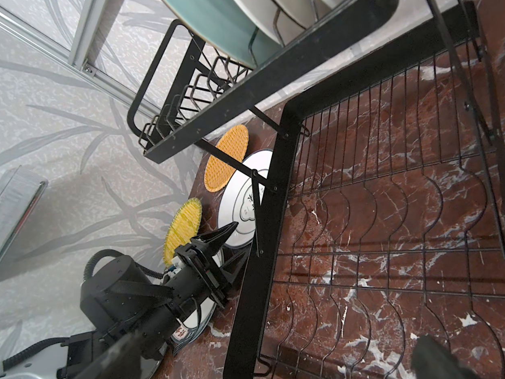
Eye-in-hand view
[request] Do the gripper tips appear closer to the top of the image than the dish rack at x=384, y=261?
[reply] no
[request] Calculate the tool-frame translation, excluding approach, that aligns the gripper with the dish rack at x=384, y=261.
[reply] 5.0 in to the right; 4.9 in down
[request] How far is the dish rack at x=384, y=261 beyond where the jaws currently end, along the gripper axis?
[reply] 7.5 in
